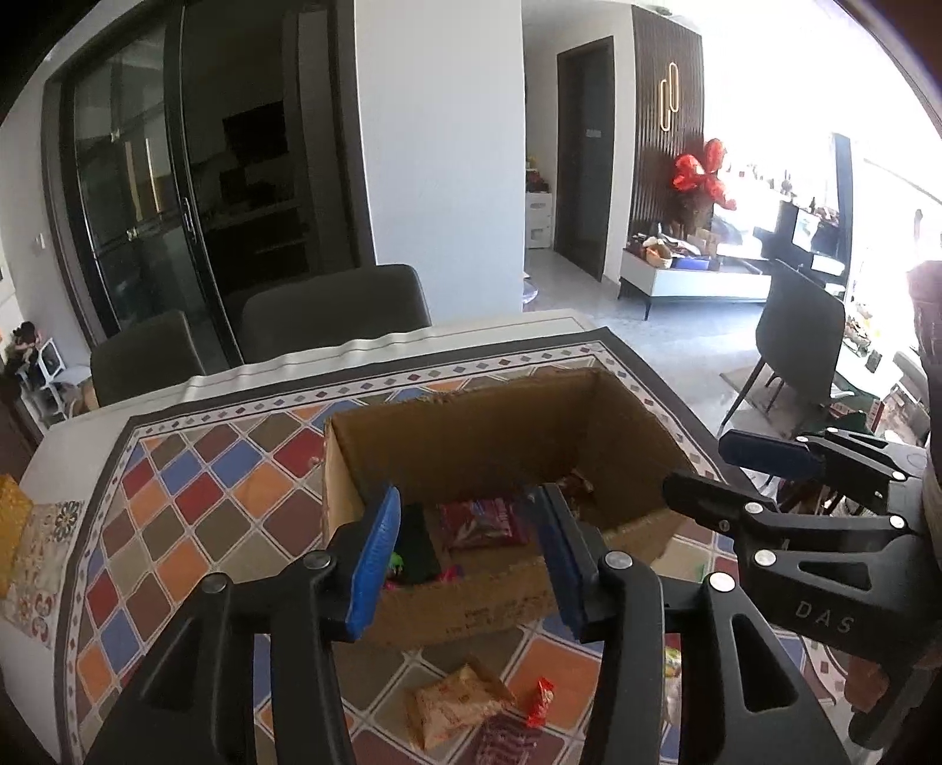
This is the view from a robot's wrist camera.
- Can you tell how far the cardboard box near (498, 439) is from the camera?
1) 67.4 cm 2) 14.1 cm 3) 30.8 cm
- 3
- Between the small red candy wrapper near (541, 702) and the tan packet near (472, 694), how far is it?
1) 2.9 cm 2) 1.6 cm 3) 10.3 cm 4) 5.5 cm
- 4
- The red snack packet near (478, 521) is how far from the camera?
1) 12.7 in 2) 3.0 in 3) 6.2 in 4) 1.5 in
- 1
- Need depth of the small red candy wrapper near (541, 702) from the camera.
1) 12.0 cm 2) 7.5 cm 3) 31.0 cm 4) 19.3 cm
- 4
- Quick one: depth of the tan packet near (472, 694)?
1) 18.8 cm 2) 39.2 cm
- 1
